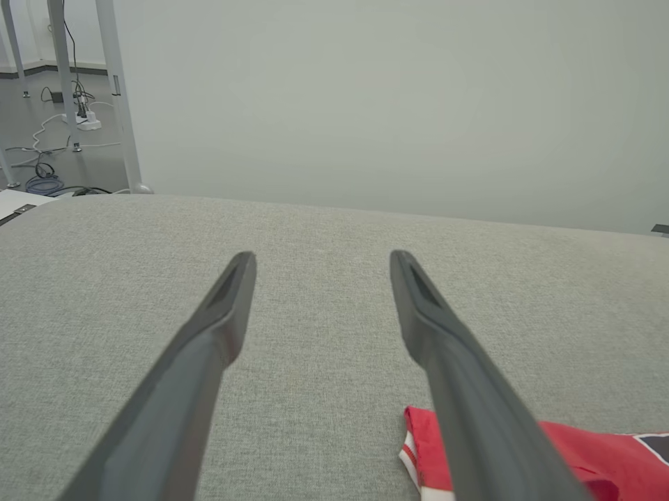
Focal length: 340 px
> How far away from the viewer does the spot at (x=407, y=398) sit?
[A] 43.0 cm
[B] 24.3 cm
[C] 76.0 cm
B
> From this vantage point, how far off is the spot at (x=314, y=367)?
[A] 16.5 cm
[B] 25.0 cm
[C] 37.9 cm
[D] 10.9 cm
B
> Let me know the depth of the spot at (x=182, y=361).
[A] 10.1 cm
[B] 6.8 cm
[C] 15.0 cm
B
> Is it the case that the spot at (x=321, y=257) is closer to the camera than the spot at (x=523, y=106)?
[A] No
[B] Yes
B
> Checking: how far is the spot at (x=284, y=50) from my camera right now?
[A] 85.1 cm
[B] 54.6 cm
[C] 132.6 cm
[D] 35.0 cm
B
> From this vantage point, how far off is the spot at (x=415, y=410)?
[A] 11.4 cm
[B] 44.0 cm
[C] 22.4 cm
C
